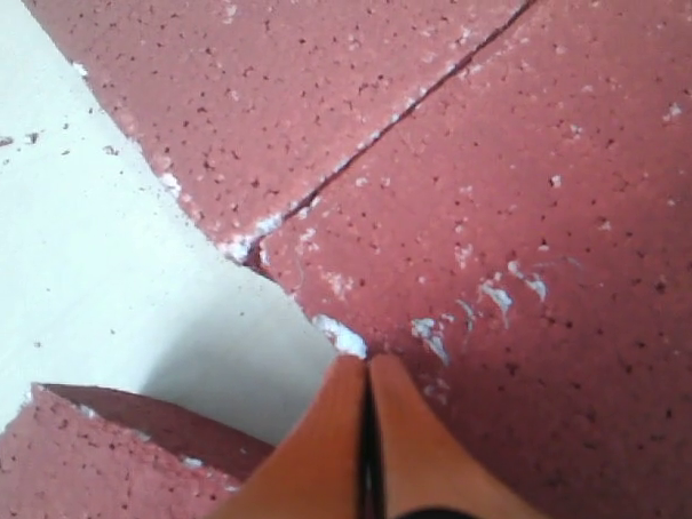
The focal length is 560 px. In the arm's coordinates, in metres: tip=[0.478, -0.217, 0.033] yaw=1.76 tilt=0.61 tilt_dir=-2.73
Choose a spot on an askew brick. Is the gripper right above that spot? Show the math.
Askew brick: at (77, 479)
Where the gripper would land: (371, 398)
Error right in the image ≈ -0.070 m
Error up in the image ≈ -0.018 m
Image right, in the arm's axes = (cos(yaw), sin(yaw)) = (cos(1.76), sin(1.76)) = (-0.188, 0.982)
Image up, in the arm's axes = (-sin(yaw), cos(yaw)) = (-0.982, -0.188)
Move = error right * image right + error up * image up = -0.070 * (-0.188, 0.982) + (-0.018) * (-0.982, -0.188) = (0.031, -0.065) m
Target = tip + move = (0.478, -0.217) + (0.031, -0.065) = (0.509, -0.282) m
Distance to move = sqrt(0.031^2 + (-0.065)^2) = 0.072 m
Lined up (within 0.02 m)? 0.072 >= 0.02, so no
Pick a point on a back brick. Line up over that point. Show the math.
Back brick: at (283, 93)
Where the gripper would land: (371, 398)
Error right in the image ≈ -0.024 m
Error up in the image ≈ 0.077 m
Image right, in the arm's axes = (cos(yaw), sin(yaw)) = (cos(1.76), sin(1.76)) = (-0.188, 0.982)
Image up, in the arm's axes = (-sin(yaw), cos(yaw)) = (-0.982, -0.188)
Move = error right * image right + error up * image up = -0.024 * (-0.188, 0.982) + 0.077 * (-0.982, -0.188) = (-0.071, -0.038) m
Target = tip + move = (0.478, -0.217) + (-0.071, -0.038) = (0.407, -0.255) m
Distance to move = sqrt((-0.071)^2 + (-0.038)^2) = 0.081 m
Lined up to begin with (within 0.02 m)? 0.081 >= 0.02, so no
